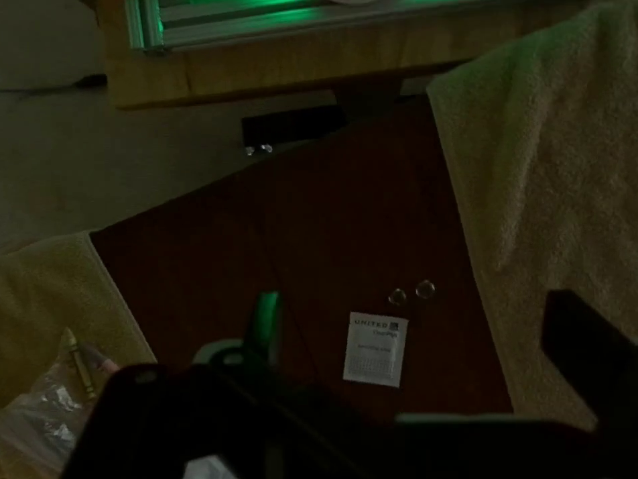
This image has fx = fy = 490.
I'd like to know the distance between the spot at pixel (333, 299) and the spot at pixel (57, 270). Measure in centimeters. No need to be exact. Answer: About 33 cm, straight-line.
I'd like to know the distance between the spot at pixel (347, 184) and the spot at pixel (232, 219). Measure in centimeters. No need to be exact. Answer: About 14 cm, straight-line.
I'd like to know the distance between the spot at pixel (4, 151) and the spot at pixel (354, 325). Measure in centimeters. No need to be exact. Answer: About 132 cm, straight-line.
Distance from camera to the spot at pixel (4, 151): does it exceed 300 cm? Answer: nope
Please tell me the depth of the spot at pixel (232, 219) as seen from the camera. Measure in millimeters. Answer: About 556 mm.
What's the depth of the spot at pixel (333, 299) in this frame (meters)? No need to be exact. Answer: Close to 0.55 m.
